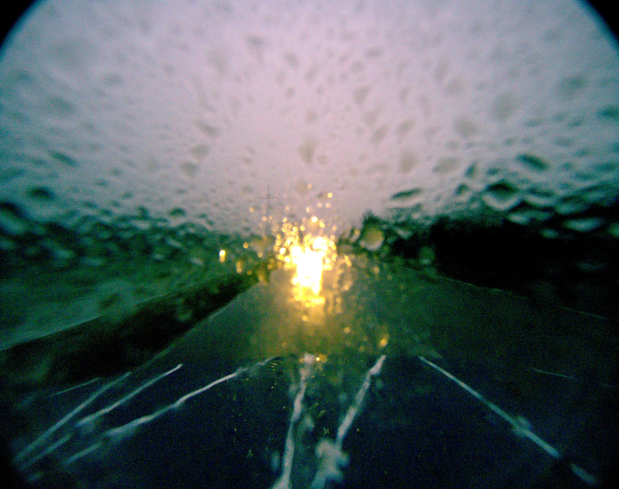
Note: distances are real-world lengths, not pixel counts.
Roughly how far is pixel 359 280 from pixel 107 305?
783 inches

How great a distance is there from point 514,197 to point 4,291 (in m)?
50.2

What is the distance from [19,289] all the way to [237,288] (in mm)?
36720

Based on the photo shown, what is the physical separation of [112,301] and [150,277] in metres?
16.6

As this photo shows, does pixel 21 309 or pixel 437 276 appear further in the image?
pixel 21 309

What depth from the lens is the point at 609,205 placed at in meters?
8.80

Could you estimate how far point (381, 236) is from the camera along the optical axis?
40.4 m

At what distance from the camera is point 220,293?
7.80 metres

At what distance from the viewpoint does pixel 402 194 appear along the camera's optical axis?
100 ft

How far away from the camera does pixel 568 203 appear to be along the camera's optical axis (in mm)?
9247

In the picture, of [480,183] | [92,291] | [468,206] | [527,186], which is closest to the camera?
[527,186]

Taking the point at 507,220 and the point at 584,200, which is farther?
the point at 507,220

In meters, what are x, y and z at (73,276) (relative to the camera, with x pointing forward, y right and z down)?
(37.87, -41.28, 5.06)

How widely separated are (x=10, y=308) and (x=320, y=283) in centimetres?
2509

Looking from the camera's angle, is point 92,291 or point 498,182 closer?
point 498,182

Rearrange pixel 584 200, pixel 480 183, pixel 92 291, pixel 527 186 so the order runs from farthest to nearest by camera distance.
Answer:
pixel 92 291, pixel 480 183, pixel 527 186, pixel 584 200

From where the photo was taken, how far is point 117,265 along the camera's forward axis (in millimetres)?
59178

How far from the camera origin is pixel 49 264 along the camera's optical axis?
66.4m

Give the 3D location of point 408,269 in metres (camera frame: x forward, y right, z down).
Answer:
(13.15, 5.93, 1.36)

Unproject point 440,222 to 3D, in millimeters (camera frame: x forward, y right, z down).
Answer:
(18945, 11319, -2126)

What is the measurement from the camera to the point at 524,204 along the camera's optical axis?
1207 cm

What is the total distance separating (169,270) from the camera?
41.5m

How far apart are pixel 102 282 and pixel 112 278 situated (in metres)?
3.97
